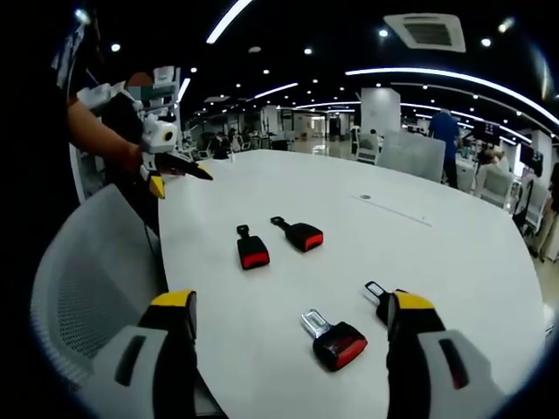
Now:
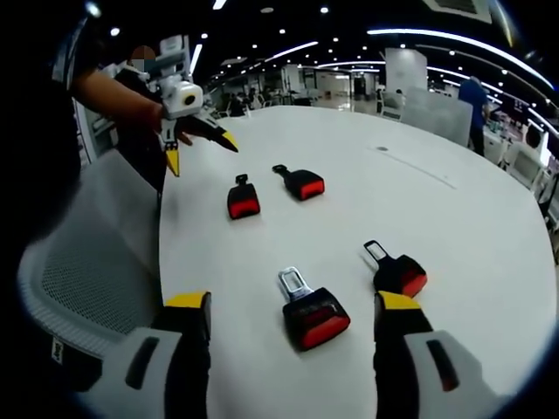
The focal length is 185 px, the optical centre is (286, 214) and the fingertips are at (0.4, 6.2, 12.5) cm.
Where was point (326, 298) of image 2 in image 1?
[347, 329]
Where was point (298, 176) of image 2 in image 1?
[298, 229]
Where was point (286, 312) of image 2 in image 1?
[317, 343]
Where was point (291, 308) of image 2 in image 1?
[322, 340]
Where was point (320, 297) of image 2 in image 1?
[342, 328]
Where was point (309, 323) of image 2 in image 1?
[339, 348]
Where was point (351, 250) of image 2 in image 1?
[354, 292]
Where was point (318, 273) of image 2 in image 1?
[332, 312]
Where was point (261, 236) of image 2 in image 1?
[275, 285]
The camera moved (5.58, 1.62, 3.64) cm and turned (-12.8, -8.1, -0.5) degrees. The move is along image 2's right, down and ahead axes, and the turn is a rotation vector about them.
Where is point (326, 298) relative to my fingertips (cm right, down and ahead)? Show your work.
In image 1: (347, 329)
Lens distortion: too large to triangulate
Depth by eye ≈ 14.1 cm
Right of the camera ≈ 3.3 cm
Down from the camera ≈ 7.1 cm
From the fingertips = (right, down, depth) − fingertips = (3.3, 7.1, 14.1) − (0.4, 6.2, 12.5) = (2.9, 0.9, 1.6) cm
Would closing now pinch that exact spot? no
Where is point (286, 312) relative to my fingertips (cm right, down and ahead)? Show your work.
In image 1: (317, 343)
Lens distortion: too large to triangulate
Depth by eye ≈ 13.8 cm
Right of the camera ≈ 0.1 cm
Down from the camera ≈ 8.1 cm
From the fingertips = (right, down, depth) − fingertips = (0.1, 8.1, 13.8) − (0.4, 6.2, 12.5) = (-0.3, 1.9, 1.3) cm
Would closing now pinch that exact spot? no
